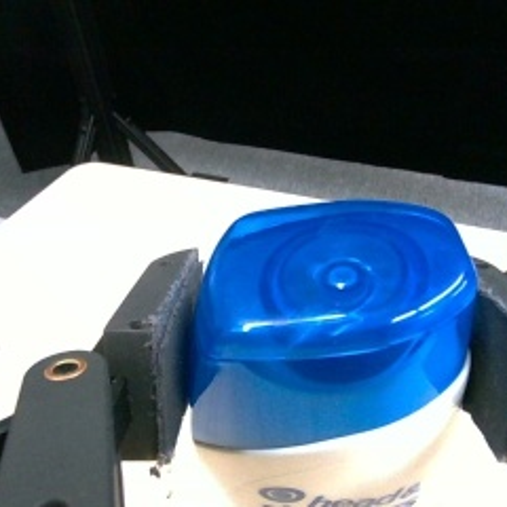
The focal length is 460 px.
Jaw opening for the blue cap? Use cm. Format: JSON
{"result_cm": 4.7}
